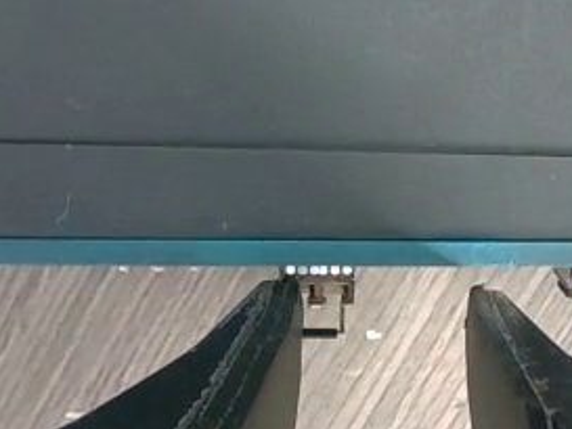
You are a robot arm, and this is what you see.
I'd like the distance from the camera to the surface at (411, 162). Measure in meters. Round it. 0.13
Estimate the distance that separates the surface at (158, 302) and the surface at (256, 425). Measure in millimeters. 90
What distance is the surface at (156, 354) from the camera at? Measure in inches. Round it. 8
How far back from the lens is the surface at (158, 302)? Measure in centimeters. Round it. 19
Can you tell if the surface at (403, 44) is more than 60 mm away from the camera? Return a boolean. true
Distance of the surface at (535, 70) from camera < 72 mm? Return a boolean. false
